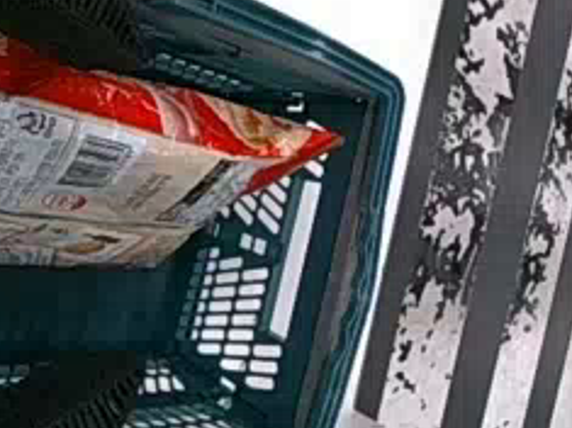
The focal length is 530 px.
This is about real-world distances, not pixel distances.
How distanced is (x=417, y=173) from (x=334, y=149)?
1.472 metres

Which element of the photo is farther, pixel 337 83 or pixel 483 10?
pixel 483 10

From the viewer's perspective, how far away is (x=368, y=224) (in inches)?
9.94

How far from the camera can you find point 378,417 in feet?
5.870

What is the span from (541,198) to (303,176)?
2.197 m

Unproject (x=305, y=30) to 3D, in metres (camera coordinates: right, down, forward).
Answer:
(0.008, -0.074, 0.212)

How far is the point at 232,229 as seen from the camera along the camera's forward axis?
347mm

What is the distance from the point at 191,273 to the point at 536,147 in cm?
207.9

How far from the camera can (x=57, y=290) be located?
331 millimetres

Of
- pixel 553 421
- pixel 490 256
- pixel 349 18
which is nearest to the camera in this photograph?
pixel 349 18

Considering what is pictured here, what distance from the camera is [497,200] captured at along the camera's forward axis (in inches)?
78.70

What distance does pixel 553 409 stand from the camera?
2678mm

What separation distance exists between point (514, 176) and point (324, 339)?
2.005 meters

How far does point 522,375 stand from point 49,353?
2492 millimetres

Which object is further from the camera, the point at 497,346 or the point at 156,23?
the point at 497,346

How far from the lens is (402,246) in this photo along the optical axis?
5.608ft

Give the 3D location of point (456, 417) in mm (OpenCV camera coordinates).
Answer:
(698, 833, 2096)

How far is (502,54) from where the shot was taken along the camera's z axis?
185.0 centimetres

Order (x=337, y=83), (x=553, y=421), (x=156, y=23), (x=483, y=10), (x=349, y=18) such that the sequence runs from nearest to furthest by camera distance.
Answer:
(x=156, y=23) → (x=337, y=83) → (x=349, y=18) → (x=483, y=10) → (x=553, y=421)

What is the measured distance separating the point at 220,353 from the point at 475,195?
1747mm

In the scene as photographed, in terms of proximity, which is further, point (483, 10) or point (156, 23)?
point (483, 10)

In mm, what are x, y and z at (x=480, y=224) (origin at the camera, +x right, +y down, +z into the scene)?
(748, 42, 1959)

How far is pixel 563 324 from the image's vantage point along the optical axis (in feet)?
8.423
